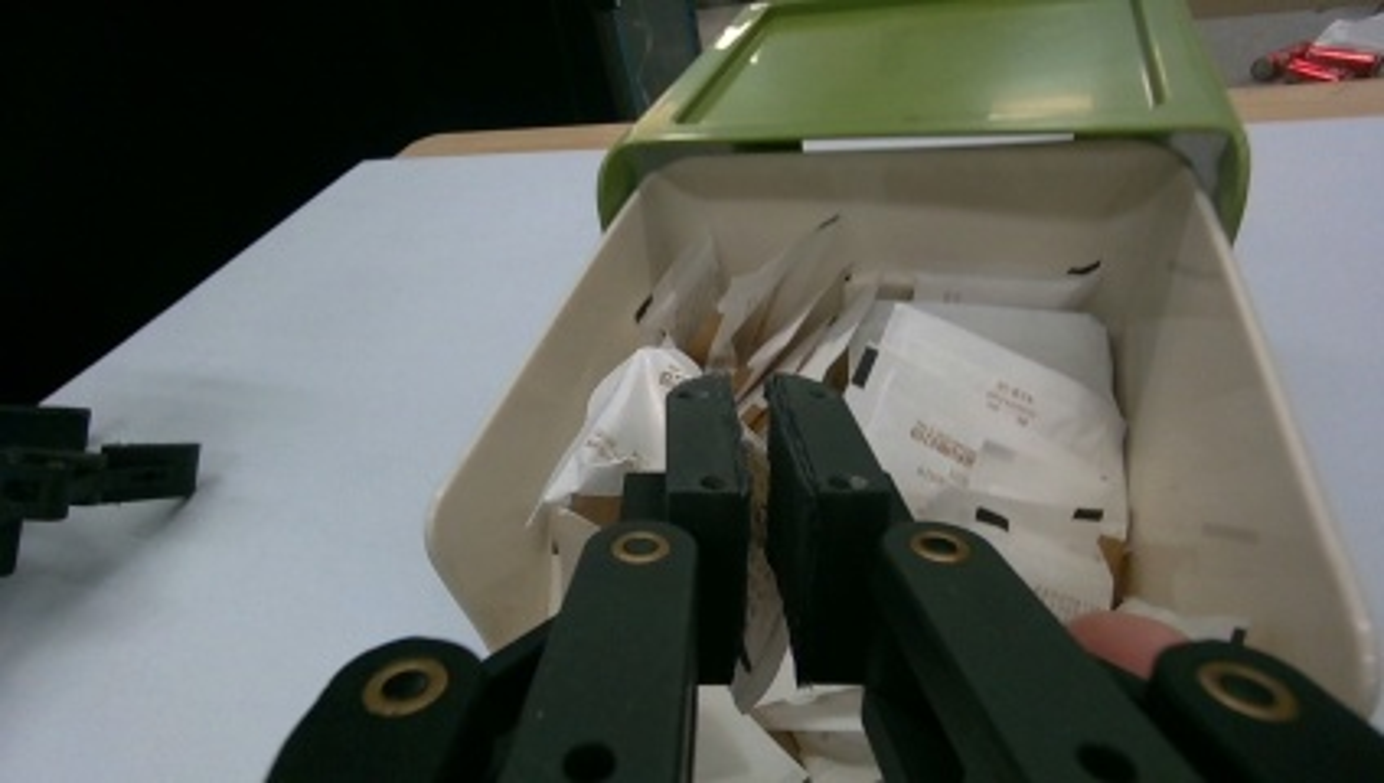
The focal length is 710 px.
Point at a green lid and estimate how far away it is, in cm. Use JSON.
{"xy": [863, 70], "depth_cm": 20.5}
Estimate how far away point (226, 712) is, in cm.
23.4
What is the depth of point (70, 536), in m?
0.315
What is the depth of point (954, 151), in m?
0.177
